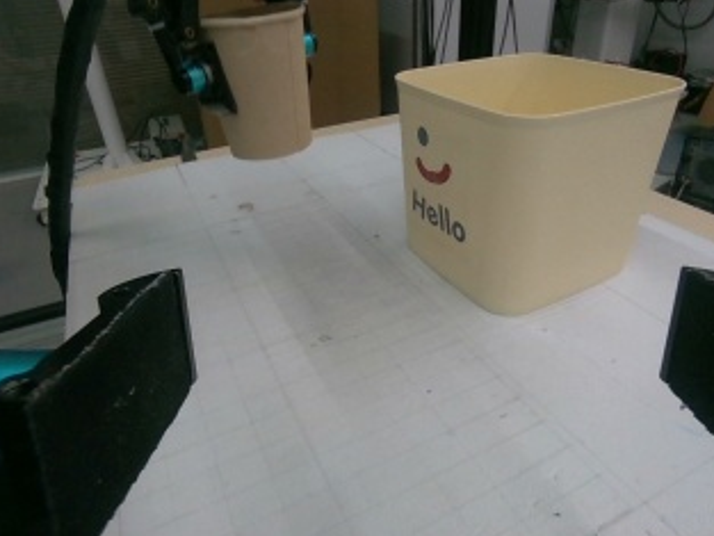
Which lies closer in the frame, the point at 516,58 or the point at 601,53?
the point at 516,58

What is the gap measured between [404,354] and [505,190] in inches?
4.81

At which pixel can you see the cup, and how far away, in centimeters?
(263, 80), 28.4 centimeters

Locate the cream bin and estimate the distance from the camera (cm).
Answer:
(541, 165), 28.5 cm

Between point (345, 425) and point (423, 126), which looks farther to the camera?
point (423, 126)

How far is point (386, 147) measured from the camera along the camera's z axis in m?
0.68

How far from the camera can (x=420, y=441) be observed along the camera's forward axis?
0.26 metres

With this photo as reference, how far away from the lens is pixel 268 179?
23.90 inches

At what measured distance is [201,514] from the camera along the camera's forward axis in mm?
239

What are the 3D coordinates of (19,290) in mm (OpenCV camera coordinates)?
(-1001, 68, 1496)

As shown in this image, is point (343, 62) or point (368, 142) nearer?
point (368, 142)

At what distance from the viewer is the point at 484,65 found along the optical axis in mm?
413

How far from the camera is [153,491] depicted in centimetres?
25.1

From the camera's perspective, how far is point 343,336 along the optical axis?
343mm

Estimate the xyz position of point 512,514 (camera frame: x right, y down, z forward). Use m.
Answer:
(0.072, 0.114, 0.226)

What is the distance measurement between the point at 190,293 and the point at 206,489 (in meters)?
0.19

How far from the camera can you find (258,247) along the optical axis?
18.04 inches

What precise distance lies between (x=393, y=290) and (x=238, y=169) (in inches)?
13.56

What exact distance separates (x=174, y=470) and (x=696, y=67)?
3.94 meters
